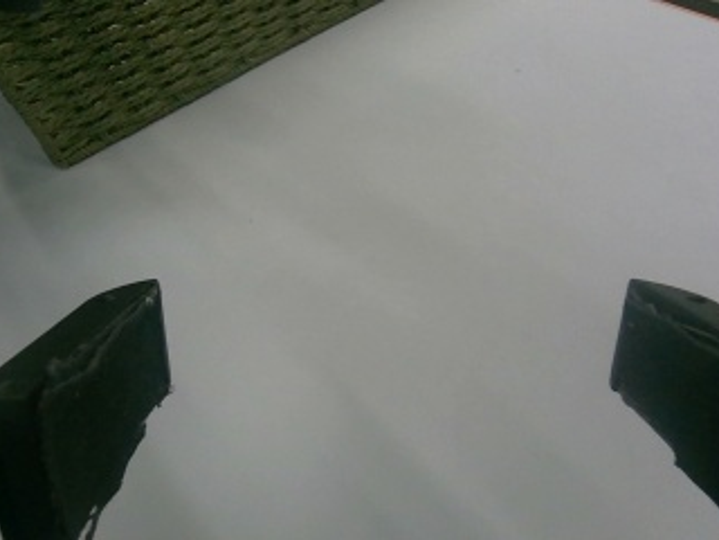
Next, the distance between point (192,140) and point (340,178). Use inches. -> 4.0 in
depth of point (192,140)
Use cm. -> 30.2 cm
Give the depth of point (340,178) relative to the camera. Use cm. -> 27.5 cm
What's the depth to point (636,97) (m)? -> 0.296 m
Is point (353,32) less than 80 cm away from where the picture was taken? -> Yes
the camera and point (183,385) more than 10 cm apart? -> Yes
